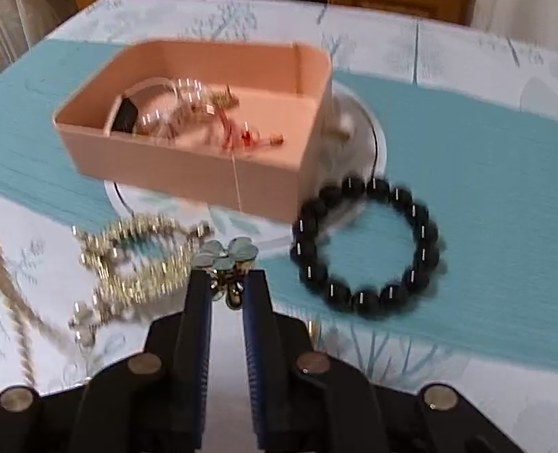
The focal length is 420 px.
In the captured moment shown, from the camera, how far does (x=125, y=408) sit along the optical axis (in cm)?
6.8

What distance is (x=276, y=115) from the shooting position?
311 mm

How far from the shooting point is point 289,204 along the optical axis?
232mm

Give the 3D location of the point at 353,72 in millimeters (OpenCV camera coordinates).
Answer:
(69, -135, 350)

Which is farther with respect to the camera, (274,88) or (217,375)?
(274,88)

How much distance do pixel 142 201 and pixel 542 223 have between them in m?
0.27

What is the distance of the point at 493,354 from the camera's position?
0.625ft

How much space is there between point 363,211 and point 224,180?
8.6 centimetres

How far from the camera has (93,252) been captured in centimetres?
23.0

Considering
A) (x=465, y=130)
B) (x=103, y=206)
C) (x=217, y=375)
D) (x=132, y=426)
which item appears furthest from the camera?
(x=465, y=130)

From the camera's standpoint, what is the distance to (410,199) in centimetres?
24.3

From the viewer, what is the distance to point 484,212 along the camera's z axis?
248 mm

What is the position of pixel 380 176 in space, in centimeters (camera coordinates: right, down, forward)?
(6.8, -3.2, 27.0)

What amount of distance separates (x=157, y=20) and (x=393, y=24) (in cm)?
28.0

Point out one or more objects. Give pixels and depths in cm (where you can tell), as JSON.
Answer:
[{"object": "clear round plate", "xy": [353, 128]}, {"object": "black bead bracelet", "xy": [367, 246]}, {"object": "teal mat", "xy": [530, 223], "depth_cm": 24.1}, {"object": "gold sparkly chain", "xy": [136, 257]}, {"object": "pink open box", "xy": [197, 141]}]

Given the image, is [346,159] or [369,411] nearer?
[369,411]

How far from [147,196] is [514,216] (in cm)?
24.5

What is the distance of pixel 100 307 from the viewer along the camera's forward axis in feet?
0.69
